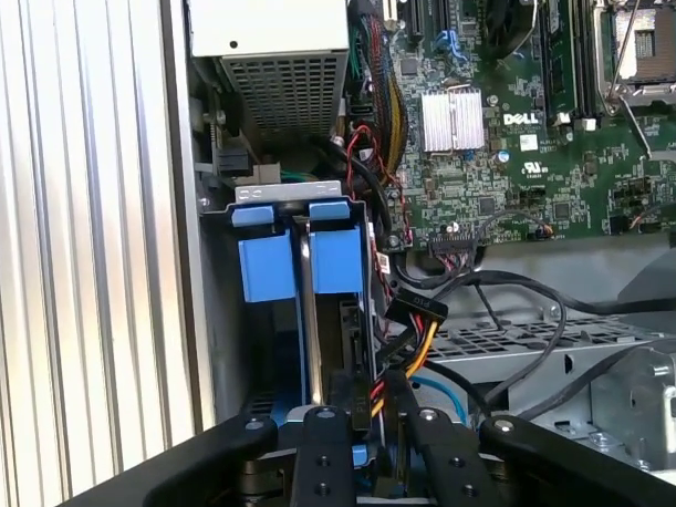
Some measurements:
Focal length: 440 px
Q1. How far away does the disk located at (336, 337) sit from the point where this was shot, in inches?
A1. 7.6 inches

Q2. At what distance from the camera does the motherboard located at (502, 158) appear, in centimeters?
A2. 32.3 centimeters

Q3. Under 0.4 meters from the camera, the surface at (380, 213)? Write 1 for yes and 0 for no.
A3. 1

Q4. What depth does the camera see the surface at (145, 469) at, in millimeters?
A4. 89 millimeters

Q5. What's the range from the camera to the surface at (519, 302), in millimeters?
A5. 340 millimeters

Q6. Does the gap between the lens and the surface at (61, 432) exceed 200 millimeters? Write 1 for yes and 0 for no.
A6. 1

